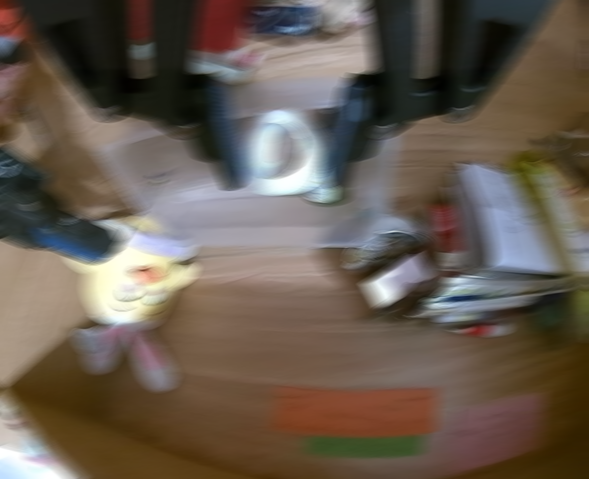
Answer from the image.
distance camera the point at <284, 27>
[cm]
15.4 cm from the camera.
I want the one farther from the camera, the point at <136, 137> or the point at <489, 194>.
The point at <489, 194> is more distant.
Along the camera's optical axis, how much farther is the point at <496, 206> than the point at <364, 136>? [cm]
12.3 cm, approximately.
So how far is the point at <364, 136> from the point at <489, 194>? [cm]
My estimate is 22.0 cm.
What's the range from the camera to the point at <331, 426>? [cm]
Depth: 26.4 cm.
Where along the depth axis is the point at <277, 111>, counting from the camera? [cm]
Maybe 11.2 cm.
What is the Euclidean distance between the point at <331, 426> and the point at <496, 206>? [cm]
approx 31.1 cm
